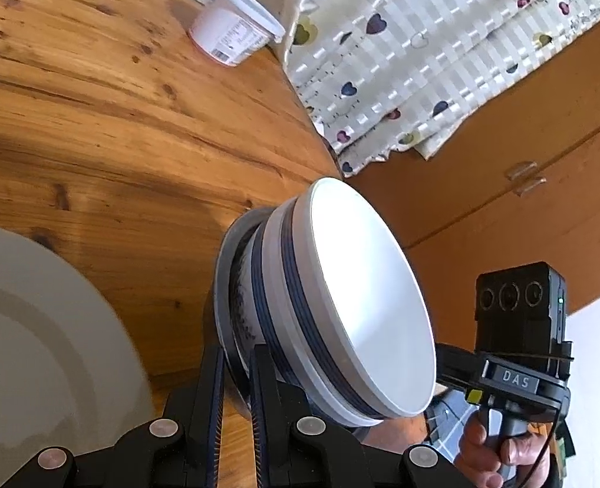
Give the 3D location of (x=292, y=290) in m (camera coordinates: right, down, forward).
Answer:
(-0.002, 0.015, 0.116)

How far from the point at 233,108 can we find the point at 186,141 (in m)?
0.129

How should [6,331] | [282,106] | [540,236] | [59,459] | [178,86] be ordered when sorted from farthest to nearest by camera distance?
[540,236], [282,106], [178,86], [6,331], [59,459]

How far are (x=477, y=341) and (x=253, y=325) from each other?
0.807 feet

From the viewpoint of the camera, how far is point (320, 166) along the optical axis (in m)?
0.523

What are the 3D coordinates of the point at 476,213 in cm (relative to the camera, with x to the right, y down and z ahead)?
(54.3, -9.7, 101.3)

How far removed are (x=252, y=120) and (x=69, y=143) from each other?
0.260 m

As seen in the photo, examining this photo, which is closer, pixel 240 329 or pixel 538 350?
pixel 240 329

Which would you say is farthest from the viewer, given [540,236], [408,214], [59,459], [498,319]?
[408,214]

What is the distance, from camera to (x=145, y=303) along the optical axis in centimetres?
19.2

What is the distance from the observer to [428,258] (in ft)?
3.572

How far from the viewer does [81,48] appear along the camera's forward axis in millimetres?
244

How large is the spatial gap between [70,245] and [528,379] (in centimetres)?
28.0

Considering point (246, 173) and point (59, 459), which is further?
point (246, 173)

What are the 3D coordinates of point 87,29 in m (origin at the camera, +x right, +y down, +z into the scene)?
(-0.193, -0.214, 0.262)

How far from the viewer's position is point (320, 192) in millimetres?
140

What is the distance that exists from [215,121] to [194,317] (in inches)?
8.75

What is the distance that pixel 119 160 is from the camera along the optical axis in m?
0.225

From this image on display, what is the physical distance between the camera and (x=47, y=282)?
12.0cm

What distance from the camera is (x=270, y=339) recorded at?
0.379 ft

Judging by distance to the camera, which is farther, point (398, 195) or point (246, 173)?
point (398, 195)

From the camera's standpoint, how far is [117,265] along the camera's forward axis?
188 millimetres

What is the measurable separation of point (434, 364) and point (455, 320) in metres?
0.967
